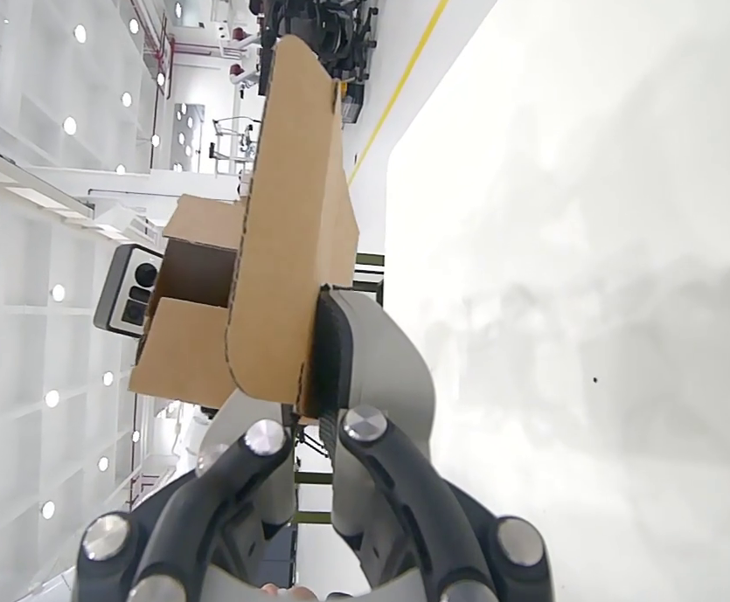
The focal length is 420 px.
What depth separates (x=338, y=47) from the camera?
346.5 centimetres

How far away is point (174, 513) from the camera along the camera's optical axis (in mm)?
66

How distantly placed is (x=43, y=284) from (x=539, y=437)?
5519mm

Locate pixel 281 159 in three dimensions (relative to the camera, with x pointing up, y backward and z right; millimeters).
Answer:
(36, -104, -21)

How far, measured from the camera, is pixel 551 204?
29.9cm

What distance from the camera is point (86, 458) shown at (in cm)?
488.7

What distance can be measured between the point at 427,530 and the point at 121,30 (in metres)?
7.265

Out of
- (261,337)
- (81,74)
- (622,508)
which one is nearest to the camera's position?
(261,337)

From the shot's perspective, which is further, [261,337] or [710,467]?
[710,467]

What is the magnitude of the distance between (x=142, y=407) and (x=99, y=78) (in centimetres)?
463.5

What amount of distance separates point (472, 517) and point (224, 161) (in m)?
6.244

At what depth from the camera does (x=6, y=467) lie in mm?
3662

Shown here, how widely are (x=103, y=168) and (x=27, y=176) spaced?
5.225 ft

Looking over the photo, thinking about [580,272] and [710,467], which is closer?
[710,467]

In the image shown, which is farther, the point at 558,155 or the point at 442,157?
the point at 442,157

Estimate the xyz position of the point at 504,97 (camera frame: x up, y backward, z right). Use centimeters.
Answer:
(17.6, -36.6, 11.9)

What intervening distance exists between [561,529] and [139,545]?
280 millimetres

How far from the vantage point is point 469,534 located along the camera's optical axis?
0.215 ft

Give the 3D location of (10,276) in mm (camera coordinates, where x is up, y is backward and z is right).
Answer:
(267, -3880, -3598)

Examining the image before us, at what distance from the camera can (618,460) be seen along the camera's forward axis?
227mm

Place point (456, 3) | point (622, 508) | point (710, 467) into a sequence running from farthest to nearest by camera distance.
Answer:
point (456, 3), point (622, 508), point (710, 467)

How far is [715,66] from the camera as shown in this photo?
18.3cm

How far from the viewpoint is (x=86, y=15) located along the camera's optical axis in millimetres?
4837
